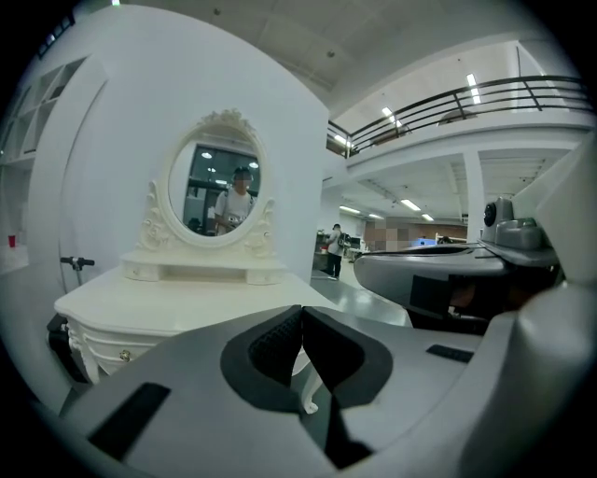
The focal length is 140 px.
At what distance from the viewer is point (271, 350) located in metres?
0.07

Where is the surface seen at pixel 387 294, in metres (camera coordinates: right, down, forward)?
(0.051, 0.033, 0.070)

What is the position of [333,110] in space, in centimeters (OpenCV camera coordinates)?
(106.9, -399.4, 348.7)

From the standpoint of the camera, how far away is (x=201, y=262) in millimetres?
516

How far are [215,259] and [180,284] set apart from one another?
7.45 inches

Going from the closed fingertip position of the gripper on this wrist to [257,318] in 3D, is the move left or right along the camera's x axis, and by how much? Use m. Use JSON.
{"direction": "left", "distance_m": 0.035}

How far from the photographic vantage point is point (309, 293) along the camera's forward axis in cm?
60.4

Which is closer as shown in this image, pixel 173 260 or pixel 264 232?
pixel 173 260

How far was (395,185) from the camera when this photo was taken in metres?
3.29

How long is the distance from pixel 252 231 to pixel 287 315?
64.9 centimetres

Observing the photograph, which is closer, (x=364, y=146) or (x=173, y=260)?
(x=173, y=260)

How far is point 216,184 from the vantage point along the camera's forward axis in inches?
24.15

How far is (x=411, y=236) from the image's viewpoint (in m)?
4.54

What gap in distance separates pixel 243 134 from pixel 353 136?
351.5 cm

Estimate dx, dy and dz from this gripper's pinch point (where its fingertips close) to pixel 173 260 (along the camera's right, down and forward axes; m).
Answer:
(-0.521, 0.045, 0.342)

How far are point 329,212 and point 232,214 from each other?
4125mm

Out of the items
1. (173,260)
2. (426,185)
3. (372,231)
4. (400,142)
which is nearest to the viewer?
(173,260)

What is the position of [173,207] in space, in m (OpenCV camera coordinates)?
(-0.578, -0.134, 0.513)

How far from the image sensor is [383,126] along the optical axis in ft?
7.48

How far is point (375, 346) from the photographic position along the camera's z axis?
2.01 inches

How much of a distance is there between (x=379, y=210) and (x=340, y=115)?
142.52 inches

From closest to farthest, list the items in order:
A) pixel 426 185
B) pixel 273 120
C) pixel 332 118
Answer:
pixel 273 120 → pixel 426 185 → pixel 332 118

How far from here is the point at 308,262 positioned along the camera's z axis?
0.93m

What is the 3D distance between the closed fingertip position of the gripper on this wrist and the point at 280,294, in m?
0.49

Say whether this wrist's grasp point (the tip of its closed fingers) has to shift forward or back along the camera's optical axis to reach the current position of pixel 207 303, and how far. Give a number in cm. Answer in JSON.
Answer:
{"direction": "forward", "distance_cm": 27.9}

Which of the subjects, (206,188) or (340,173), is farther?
(340,173)

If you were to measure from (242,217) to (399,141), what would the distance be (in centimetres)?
284.4
